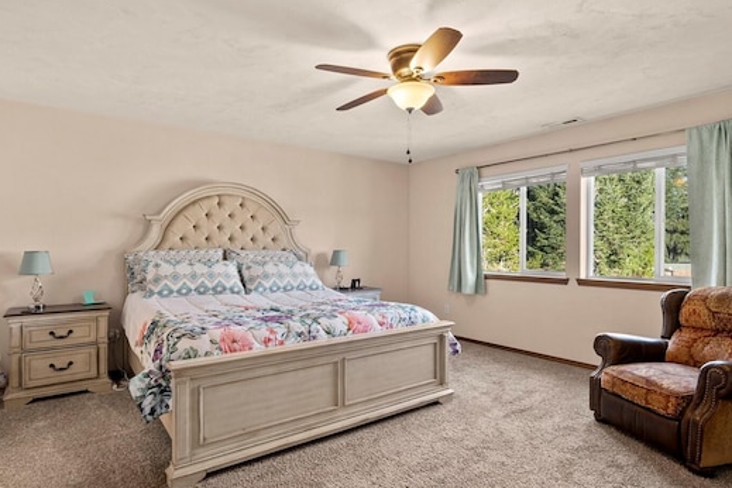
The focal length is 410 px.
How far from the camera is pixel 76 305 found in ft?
11.3

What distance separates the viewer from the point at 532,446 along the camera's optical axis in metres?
2.58

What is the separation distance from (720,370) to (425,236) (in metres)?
3.91

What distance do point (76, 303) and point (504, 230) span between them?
4.65 m

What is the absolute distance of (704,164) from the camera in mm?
3539

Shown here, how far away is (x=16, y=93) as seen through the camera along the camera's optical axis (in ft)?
10.5

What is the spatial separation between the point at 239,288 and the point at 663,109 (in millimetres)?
4122

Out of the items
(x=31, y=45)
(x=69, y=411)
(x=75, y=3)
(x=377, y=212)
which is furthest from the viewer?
(x=377, y=212)

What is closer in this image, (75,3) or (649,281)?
(75,3)

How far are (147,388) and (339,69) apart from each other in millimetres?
1999

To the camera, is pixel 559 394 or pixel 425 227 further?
pixel 425 227

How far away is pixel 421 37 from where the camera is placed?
2.41 metres

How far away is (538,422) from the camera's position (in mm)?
2936

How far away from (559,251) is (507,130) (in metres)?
1.44

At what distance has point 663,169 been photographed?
3961 millimetres

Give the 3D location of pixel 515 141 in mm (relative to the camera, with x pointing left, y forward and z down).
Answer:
(-1713, 4894, -1177)

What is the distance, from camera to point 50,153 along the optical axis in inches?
139

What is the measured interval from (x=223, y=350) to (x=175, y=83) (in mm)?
2126

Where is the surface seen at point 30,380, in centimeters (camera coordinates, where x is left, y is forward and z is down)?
(259, 301, 105)

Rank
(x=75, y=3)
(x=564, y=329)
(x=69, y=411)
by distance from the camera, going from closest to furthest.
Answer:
(x=75, y=3), (x=69, y=411), (x=564, y=329)

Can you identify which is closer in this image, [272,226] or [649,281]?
[649,281]

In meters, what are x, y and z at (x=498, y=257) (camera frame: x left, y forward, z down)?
(-1.64, 5.25, 0.17)

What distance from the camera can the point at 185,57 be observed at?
267 centimetres
